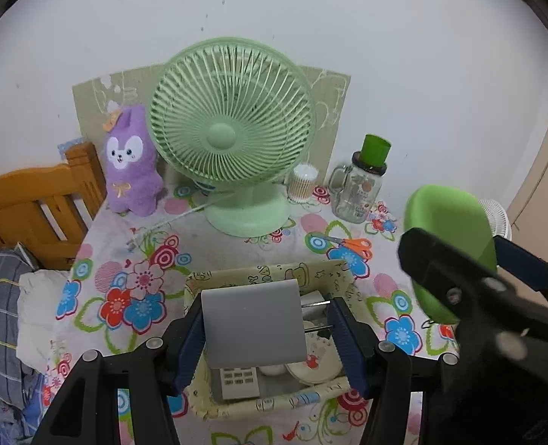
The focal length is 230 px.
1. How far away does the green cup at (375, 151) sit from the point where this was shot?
Its depth is about 38.2 cm.
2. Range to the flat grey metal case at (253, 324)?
Maybe 9.4 cm.
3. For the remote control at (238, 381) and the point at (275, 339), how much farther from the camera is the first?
by 13.0 cm
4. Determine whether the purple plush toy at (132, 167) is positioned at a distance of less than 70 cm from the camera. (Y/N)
Y
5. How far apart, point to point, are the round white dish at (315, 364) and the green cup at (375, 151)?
Estimated: 35.8 cm.
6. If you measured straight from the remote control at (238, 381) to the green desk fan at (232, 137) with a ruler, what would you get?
Around 28.1 cm.
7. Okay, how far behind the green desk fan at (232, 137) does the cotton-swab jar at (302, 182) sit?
That's about 23.0 cm.
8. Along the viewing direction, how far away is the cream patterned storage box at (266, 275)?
Close to 26.6 cm.
